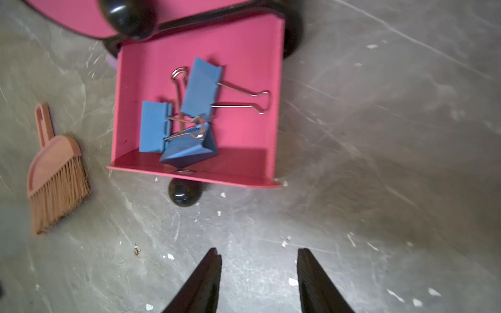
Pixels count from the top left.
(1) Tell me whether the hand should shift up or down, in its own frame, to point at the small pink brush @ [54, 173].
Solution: The gripper should go down.
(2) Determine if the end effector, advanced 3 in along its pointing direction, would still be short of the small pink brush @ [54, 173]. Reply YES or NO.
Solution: YES.
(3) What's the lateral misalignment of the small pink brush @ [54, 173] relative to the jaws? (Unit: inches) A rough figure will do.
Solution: It's 12 in left.
